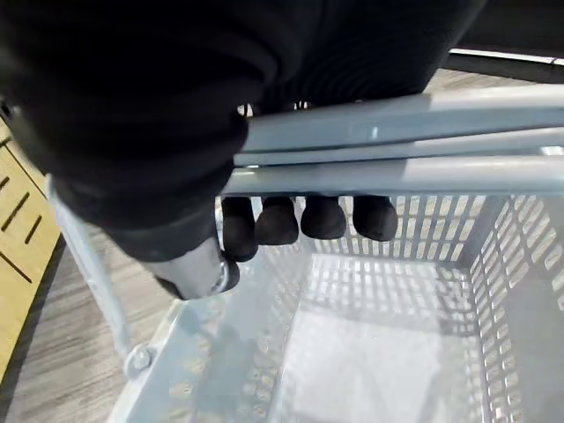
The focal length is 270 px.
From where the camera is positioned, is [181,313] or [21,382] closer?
[181,313]

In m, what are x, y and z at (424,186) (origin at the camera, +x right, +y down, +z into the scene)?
(0.043, -0.010, 0.076)

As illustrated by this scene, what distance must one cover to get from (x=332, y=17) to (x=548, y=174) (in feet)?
0.220

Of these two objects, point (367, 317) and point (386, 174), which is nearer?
point (386, 174)

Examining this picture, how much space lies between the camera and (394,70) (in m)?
0.066

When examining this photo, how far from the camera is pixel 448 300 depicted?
30.7 centimetres

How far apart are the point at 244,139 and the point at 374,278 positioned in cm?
32.9

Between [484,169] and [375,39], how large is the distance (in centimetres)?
4.5

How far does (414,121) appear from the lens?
7.0 cm

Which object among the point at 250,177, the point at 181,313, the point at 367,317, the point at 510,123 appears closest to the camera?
the point at 510,123

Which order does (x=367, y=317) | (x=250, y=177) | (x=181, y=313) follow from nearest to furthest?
(x=250, y=177) → (x=181, y=313) → (x=367, y=317)

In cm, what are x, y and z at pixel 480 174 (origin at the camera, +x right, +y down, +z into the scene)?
(5.5, -1.3, 7.1)

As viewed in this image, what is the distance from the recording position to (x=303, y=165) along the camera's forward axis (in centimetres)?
8.7

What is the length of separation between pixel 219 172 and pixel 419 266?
0.348m

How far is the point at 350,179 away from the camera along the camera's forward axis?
0.081 metres

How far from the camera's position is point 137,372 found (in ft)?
0.463

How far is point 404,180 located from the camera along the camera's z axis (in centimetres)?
7.7

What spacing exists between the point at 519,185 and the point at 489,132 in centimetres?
1.6

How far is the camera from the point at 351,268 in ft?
1.187

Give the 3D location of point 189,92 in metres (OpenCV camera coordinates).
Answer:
(-0.014, -0.022, 0.045)

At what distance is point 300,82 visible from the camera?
7.2 centimetres

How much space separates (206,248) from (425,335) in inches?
12.16

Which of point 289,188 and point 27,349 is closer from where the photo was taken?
point 289,188
